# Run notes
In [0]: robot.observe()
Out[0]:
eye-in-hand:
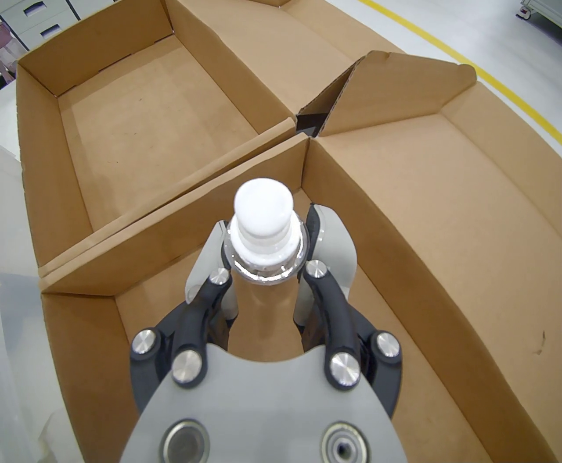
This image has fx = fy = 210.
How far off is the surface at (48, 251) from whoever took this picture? The camera is 14.7 centimeters from the surface at (48, 251).
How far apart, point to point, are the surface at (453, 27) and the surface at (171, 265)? Just about 217.9 centimeters.
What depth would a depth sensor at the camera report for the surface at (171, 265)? It's about 19.2 centimeters away.
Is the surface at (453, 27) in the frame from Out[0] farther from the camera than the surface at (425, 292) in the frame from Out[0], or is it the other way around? The surface at (453, 27) in the frame from Out[0] is deeper.
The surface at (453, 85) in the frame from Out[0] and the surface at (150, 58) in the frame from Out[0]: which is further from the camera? The surface at (150, 58) in the frame from Out[0] is more distant.
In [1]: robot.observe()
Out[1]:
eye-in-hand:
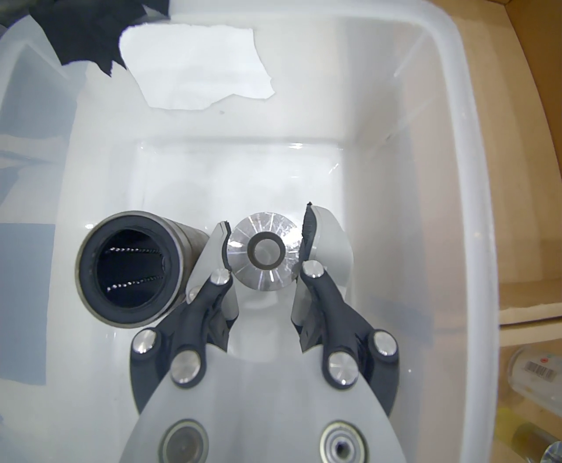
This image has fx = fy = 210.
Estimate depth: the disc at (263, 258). It's 11.1 centimeters away.
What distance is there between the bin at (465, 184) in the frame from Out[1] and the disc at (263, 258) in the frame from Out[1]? They're about 8.9 centimeters apart.
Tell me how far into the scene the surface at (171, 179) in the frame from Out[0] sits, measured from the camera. That's 22.4 centimeters.
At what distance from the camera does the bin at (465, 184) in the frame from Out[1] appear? Depth: 6.8 centimeters.
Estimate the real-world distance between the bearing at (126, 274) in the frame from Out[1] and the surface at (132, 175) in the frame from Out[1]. Approximately 9.9 centimeters.
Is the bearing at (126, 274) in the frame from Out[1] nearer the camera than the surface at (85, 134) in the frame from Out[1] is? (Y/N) Y
